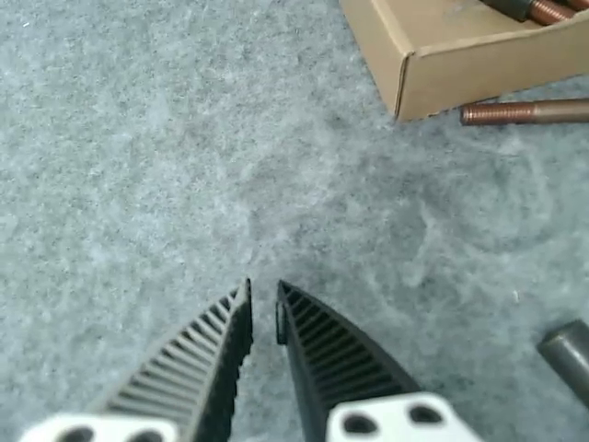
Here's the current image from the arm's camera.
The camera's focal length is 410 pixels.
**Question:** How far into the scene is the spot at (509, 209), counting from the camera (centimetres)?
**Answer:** Around 17 centimetres.

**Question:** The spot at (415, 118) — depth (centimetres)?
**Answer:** Around 19 centimetres.

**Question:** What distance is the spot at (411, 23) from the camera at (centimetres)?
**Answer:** Around 21 centimetres.

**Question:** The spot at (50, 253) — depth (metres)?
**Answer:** Around 0.19 metres.

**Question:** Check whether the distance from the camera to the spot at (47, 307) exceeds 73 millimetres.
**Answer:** Yes.

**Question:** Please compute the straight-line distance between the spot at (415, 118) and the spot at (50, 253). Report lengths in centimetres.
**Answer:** Around 17 centimetres.

